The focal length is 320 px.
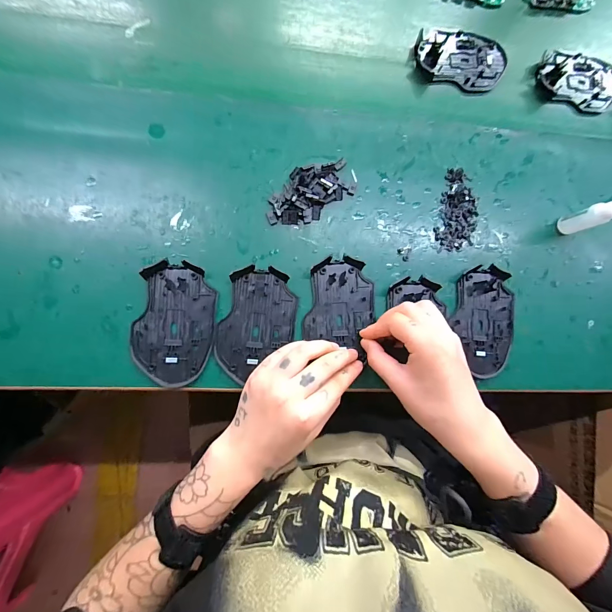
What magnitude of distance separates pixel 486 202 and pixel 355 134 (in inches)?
6.51

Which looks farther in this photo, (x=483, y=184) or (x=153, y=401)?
(x=153, y=401)

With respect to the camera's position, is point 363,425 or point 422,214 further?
point 363,425

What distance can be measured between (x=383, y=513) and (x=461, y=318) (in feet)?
0.674

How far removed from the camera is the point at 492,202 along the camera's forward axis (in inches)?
14.32

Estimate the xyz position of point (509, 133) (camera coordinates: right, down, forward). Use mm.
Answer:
(238, -202, 374)

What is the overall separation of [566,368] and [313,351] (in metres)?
0.302

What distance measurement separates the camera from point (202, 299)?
0.316 meters

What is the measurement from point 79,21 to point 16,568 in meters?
1.148

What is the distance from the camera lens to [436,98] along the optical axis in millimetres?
373

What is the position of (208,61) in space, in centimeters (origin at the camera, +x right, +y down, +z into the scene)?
(-10.5, -26.4, 34.3)

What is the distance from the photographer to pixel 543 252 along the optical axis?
370 mm

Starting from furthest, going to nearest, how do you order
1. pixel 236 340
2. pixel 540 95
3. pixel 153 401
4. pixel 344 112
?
1. pixel 153 401
2. pixel 540 95
3. pixel 344 112
4. pixel 236 340

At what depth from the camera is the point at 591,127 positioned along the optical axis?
39.9 cm

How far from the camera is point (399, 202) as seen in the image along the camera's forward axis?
35.0 cm

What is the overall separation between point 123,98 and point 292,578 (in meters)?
0.436

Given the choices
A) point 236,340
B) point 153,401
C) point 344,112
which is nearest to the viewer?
point 236,340

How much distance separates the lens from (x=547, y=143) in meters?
0.380

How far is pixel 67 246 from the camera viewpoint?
304mm

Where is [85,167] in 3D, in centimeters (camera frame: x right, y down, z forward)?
(-21.6, -13.6, 31.4)

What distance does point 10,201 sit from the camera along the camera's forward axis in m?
0.301

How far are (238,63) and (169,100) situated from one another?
8.9cm

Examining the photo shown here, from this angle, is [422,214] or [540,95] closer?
[422,214]
